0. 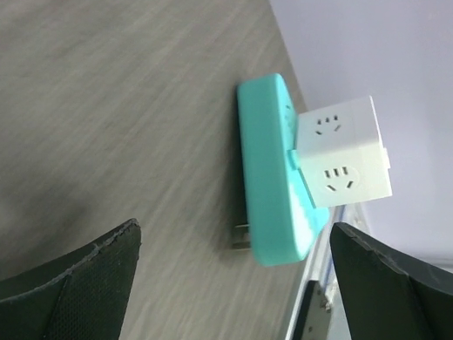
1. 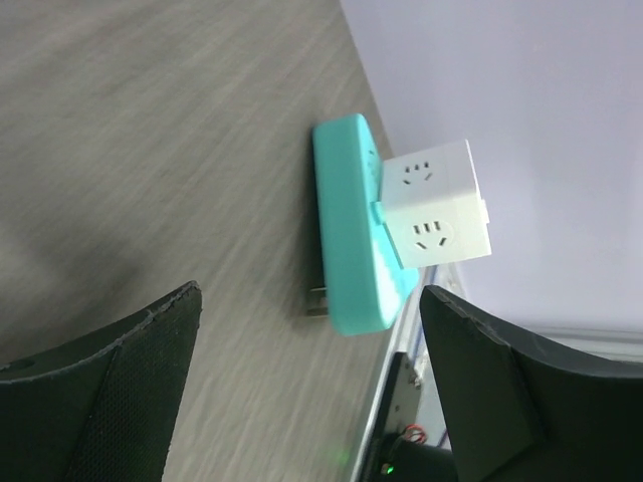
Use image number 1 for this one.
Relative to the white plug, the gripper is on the left.
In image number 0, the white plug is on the right.
